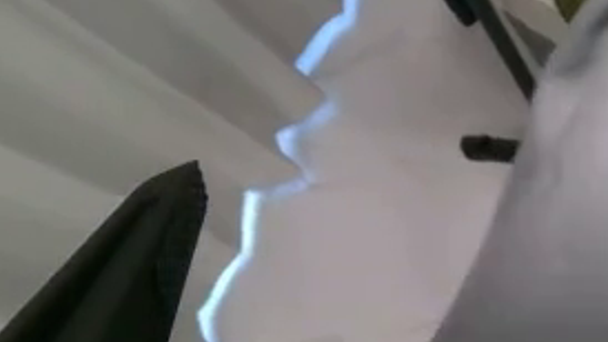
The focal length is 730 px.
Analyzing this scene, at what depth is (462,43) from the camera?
142.9 centimetres

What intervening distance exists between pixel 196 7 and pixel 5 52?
0.334 m

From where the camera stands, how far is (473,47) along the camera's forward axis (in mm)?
1410

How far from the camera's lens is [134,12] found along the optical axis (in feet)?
4.017

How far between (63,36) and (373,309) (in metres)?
0.677

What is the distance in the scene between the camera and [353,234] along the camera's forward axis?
1.397m

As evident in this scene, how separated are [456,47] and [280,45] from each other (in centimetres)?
36.1

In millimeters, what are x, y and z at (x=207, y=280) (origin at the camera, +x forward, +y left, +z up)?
(1484, 184, -222)

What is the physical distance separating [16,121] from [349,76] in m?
0.689

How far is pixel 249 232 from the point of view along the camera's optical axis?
1534 mm

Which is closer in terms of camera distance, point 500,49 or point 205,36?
point 500,49

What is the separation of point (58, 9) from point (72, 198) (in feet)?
0.969

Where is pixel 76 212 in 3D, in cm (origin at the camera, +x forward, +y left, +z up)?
(123.2, 35.7, -6.8)

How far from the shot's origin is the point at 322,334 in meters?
1.346

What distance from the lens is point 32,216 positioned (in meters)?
1.180

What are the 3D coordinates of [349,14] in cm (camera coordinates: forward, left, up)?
(163.5, -11.1, 35.0)

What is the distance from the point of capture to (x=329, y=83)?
1.594m

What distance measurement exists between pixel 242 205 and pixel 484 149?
53.0 centimetres

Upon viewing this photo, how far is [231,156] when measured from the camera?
1.433 metres
